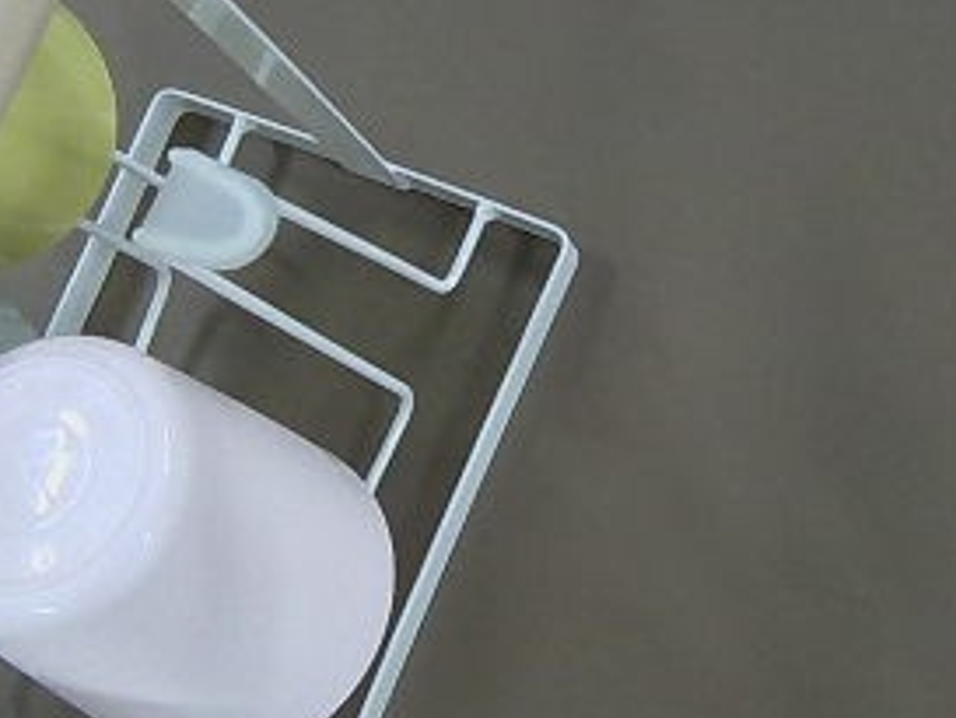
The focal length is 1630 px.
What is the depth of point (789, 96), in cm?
45.6
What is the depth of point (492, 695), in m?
0.433
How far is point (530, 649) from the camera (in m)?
0.434
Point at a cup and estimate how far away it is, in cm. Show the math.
Location: (113, 523)
Edges: (61, 696), (229, 401)
Size in the image = sqrt((229 - 61)^2 + (696 - 401)^2) = 339 px
Real size ≈ 6.3 cm
Depth = focal length * real size / size in the image = 1630 * 6.3 / 339 = 30.3 cm
